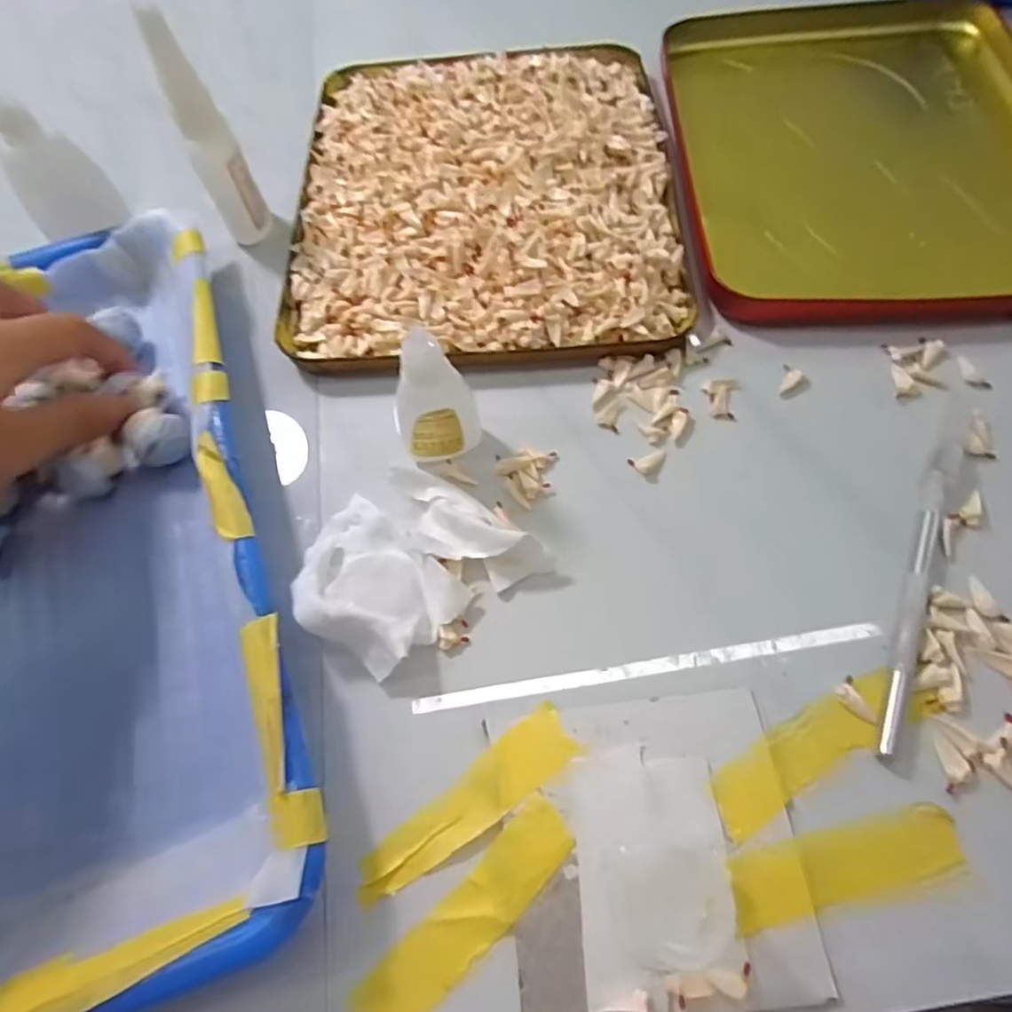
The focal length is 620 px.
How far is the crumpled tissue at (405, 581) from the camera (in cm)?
24.3
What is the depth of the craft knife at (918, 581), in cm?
23.4
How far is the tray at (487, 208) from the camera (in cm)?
33.3
